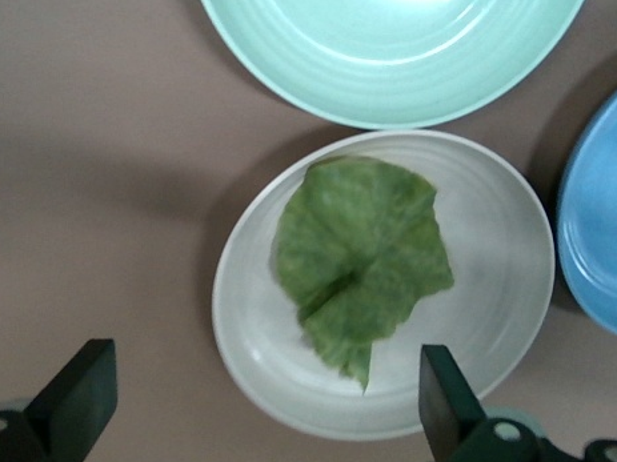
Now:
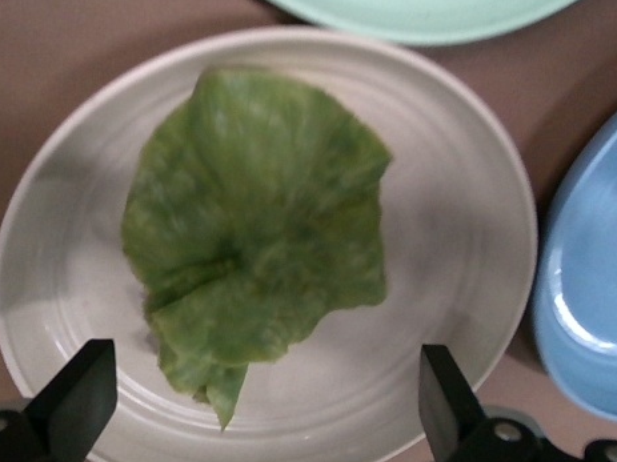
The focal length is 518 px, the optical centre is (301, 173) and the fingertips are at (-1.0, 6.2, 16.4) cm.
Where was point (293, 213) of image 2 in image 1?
[381, 240]
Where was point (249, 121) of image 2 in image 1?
[343, 192]
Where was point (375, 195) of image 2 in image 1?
[431, 216]
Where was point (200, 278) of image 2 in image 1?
[330, 292]
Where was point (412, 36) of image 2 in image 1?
[431, 121]
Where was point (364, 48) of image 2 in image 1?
[403, 134]
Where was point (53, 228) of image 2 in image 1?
[236, 280]
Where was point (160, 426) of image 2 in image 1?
[323, 395]
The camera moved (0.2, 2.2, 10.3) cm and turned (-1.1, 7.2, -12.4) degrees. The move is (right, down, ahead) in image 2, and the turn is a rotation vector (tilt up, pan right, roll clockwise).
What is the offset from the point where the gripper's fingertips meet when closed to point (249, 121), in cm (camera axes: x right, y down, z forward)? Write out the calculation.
Same point in image 1: (343, 192)
Lens distortion: small
With the camera's turn undone = (343, 192) rotated by (1.1, -7.2, 12.4) degrees = (274, 184)
Disparity in y = 184 - 121 = 63 px
Pixels from centre = 184 - 173 = 11 px
Depth = (focal length * move down - pixels from centre * move ahead) / disparity = (518 * 2.2 - 11 * 10.3) / 63 = (1139.6 - 113.3) / 63 = 1026.3 / 63 = 16.3 cm
Right of the camera = (x - centre x) * depth / focal length = (249 - 301) * 16.3 / 518 = -1.6 cm
Down from the camera = (y - centre y) * depth / focal length = (121 - 173) * 16.3 / 518 = -1.6 cm
Offset = (right, down, depth) - fingertips = (-1.6, -1.6, 16.3) - (-1.0, 6.2, 16.4) = (-0.6, -7.8, -0.1) cm
Between the fingers? no
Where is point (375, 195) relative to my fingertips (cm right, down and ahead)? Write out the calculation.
Same point in image 1: (431, 216)
Lens distortion: small, but there's too little parallax to triangulate reliably
Depth: about 19.0 cm
Right of the camera = (x - centre x) * depth / focal length = (375 - 301) * 19.0 / 518 = 2.7 cm
Down from the camera = (y - centre y) * depth / focal length = (195 - 173) * 19.0 / 518 = 0.8 cm
Offset = (right, down, depth) - fingertips = (2.7, 0.8, 19.0) - (-1.0, 6.2, 16.4) = (3.7, -5.4, 2.6) cm
Between the fingers? no
